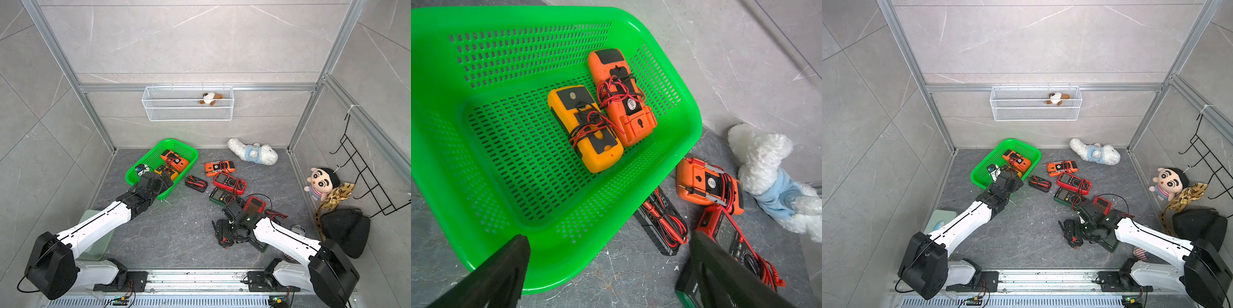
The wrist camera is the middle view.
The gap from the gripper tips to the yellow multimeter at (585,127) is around 17.4 centimetres.
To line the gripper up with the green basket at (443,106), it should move 19.2 centimetres to the left and 3.7 centimetres up.
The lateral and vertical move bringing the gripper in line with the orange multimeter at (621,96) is 2.0 centimetres to the right and 2.8 centimetres up.
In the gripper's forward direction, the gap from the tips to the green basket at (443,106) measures 13.5 centimetres.
